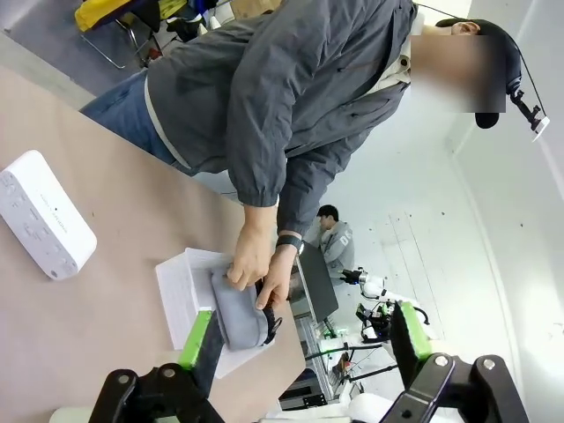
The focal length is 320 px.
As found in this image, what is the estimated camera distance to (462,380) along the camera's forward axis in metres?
0.08

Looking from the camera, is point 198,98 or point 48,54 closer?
point 198,98

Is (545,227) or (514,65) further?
(545,227)

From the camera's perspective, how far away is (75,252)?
0.28 m

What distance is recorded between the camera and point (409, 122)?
336.7 cm

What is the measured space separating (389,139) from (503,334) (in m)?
2.68

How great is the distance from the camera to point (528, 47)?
5.680 feet

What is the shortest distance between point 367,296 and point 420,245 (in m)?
1.60

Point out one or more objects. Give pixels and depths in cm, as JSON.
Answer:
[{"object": "box", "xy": [44, 225], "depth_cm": 25.0}]

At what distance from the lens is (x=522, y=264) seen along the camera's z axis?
2.64 m

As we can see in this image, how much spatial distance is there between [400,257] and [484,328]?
1.32m

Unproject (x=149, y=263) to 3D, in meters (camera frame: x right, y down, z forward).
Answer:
(-0.234, 0.060, 0.501)

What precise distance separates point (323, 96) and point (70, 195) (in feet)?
1.64

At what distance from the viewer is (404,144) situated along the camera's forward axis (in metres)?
3.67

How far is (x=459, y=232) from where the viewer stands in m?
3.34

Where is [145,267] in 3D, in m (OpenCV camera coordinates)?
(-0.235, 0.066, 0.487)

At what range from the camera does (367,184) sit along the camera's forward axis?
3.82 metres
